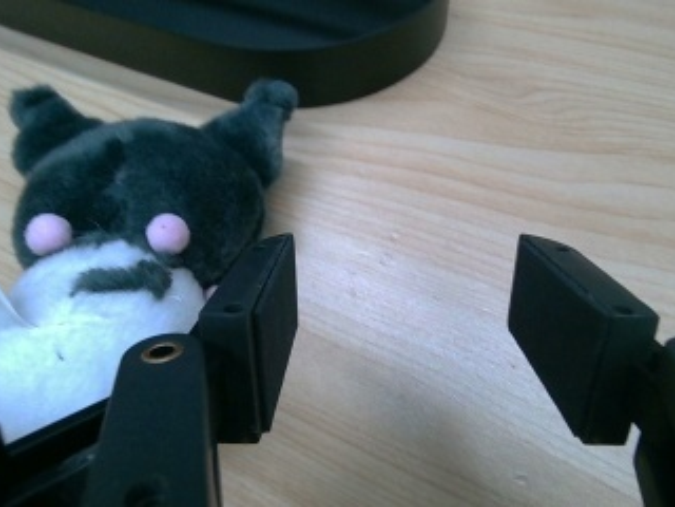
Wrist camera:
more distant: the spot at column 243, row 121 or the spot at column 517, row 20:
spot at column 517, row 20
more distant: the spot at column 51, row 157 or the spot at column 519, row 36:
spot at column 519, row 36
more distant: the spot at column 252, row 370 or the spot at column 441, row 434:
spot at column 441, row 434
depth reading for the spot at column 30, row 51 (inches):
10
